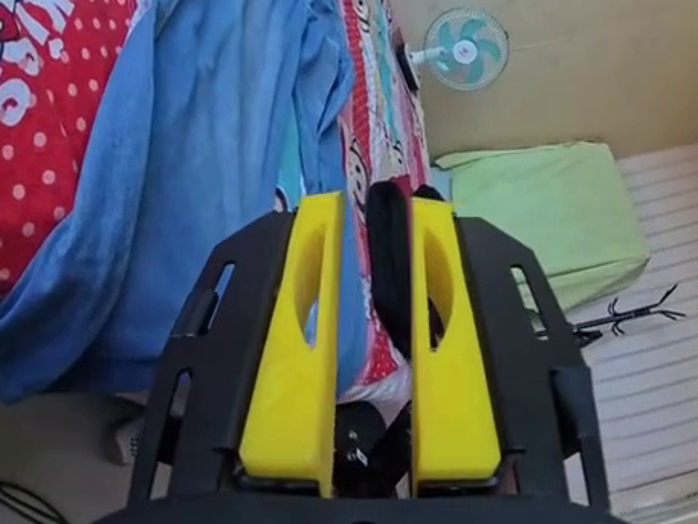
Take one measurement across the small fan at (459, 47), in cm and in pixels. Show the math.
True size ≈ 35.2 cm
Opposite edges: (426, 40), (506, 59)
Apparent size = √((506 - 426)² + (59 - 40)²) = 82 px
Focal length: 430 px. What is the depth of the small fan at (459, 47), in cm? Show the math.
Depth = focal length · true size / apparent size = 430 · 35.2 / 82 = 184.6 cm
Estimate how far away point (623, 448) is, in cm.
205.3
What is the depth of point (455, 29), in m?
1.72
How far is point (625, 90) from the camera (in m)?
2.27
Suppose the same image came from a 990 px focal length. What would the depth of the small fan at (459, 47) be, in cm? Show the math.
Depth = focal length · true size / apparent size = 990 · 35.2 / 82 = 425.0 cm
